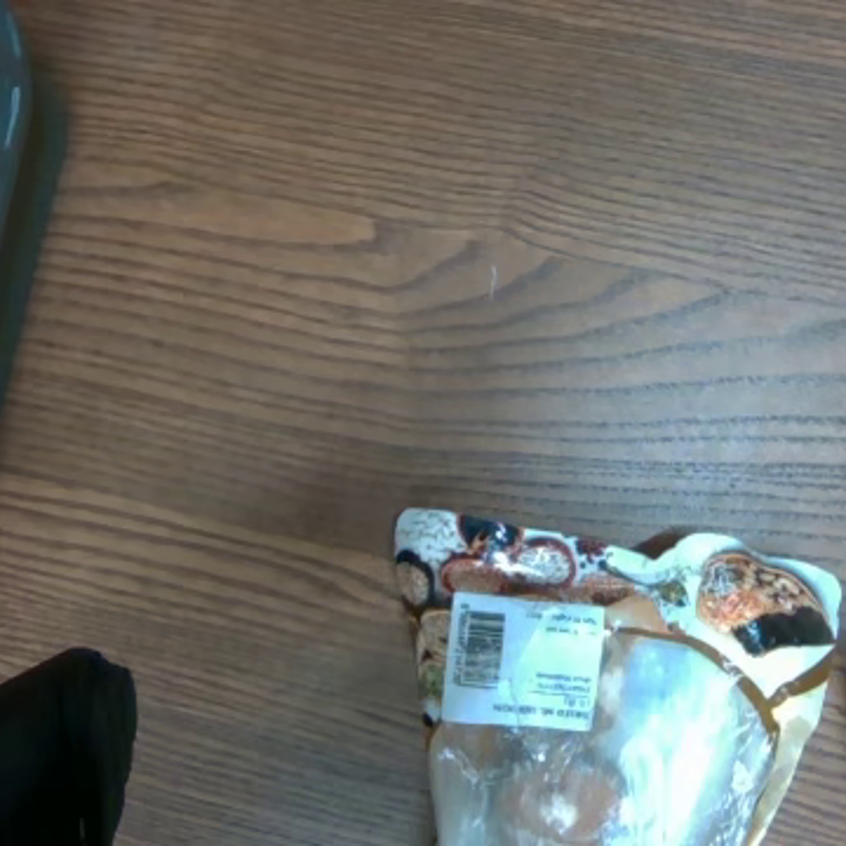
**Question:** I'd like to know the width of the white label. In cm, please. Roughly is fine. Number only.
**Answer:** 5

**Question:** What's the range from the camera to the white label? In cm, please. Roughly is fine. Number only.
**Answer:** 24

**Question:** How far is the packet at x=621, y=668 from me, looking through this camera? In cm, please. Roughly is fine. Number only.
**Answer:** 25

